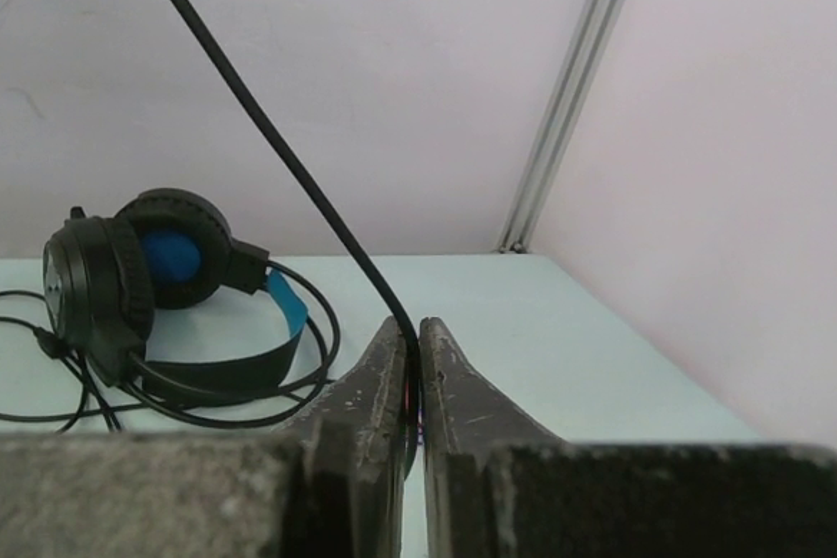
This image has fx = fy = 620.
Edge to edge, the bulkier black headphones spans 18.5cm.
